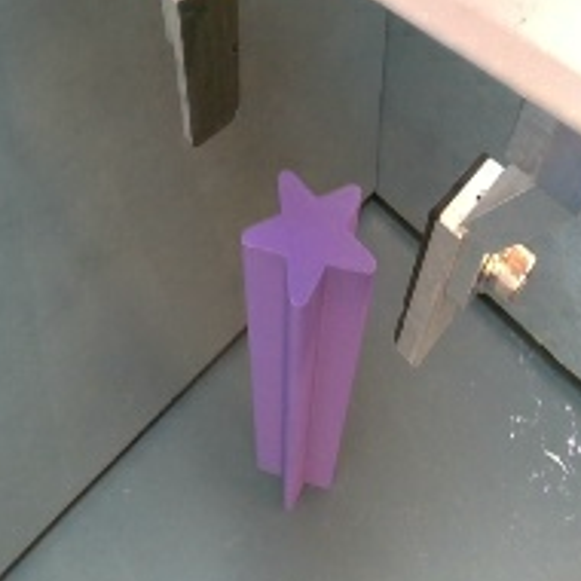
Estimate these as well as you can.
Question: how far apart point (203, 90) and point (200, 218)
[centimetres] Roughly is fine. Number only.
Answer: 15

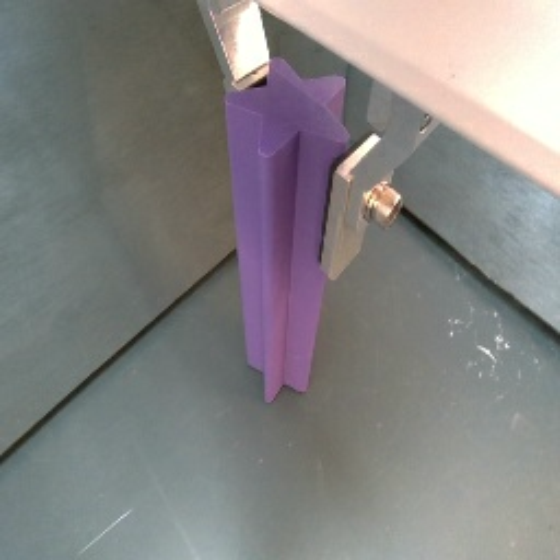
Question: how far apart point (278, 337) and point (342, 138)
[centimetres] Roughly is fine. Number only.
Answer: 10

